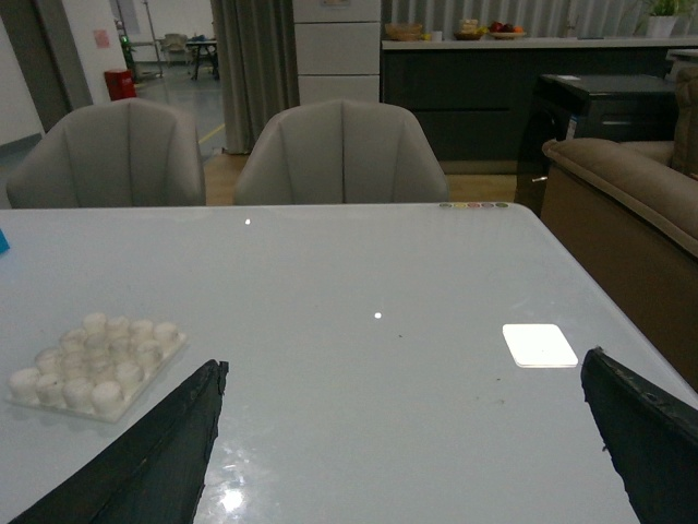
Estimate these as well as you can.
The spot at (182, 118) — depth?
=> Roughly 101.4cm.
Which one's further back, the spot at (364, 118) or the spot at (215, 273)?
=> The spot at (364, 118).
how far away is the spot at (229, 320) from the camera in this shot
=> Roughly 55.6cm.
what depth is the spot at (660, 356) at
=> Roughly 49.0cm.
I need to know: is the spot at (273, 179) over 200cm from the camera?
=> No.
